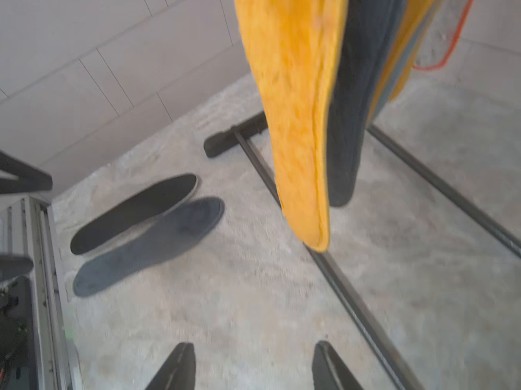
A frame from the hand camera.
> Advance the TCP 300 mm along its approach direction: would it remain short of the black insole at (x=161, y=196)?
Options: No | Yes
Yes
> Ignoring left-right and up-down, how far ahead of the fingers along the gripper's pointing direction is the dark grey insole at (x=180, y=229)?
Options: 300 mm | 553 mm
300 mm
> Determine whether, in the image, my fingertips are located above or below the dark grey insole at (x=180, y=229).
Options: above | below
below
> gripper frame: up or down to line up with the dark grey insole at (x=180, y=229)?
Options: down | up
down
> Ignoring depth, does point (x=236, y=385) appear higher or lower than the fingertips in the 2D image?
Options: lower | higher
lower
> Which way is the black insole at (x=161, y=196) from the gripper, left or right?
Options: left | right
left
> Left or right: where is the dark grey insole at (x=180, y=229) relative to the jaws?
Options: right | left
left
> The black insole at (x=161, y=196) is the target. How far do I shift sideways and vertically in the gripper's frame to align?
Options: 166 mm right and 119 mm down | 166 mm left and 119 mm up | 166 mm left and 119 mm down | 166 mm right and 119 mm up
166 mm left and 119 mm down
